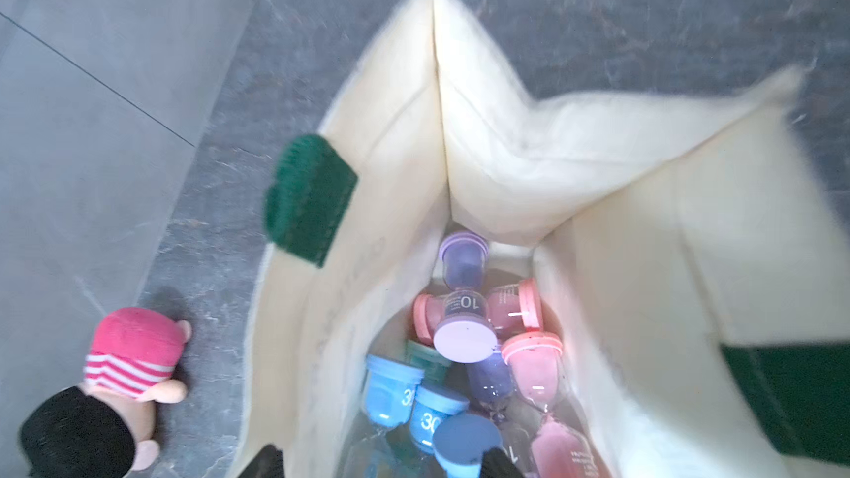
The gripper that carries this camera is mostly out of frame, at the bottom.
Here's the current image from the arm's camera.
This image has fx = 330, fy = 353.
what's the side-to-side gap from the fingers to the bag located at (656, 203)
Tell me briefly.

About 0.097 m to the right, I think.

Would the gripper still be short of the bag after advancing 0.03 m in the direction it points? Yes or no?

yes

